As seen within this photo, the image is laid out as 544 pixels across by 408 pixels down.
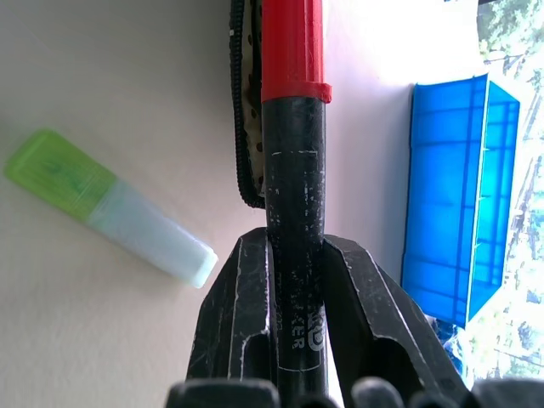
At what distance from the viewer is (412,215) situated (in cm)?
43.2

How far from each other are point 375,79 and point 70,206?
326 mm

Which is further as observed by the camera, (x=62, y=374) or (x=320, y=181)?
(x=62, y=374)

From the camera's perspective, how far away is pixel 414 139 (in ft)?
1.39

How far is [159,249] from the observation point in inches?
6.84

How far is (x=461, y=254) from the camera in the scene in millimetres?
388

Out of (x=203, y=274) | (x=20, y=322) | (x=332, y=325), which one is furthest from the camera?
(x=203, y=274)

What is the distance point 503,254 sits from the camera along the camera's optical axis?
543mm

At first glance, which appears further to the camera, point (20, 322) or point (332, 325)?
point (20, 322)

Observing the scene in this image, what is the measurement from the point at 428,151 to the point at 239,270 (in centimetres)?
40.5

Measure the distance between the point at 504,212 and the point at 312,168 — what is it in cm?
58.7

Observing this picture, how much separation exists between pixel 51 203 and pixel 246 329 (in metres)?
0.12

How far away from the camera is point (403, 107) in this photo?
411 millimetres

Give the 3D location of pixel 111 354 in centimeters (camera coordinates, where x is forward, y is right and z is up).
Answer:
(16.9, -7.9, -7.5)

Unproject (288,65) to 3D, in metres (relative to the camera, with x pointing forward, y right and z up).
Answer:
(0.084, 0.005, 0.035)

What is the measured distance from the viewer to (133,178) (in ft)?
0.55

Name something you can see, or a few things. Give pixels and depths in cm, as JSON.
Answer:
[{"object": "red marker", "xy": [291, 127], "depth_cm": 8.5}]

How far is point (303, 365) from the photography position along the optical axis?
8.9 centimetres
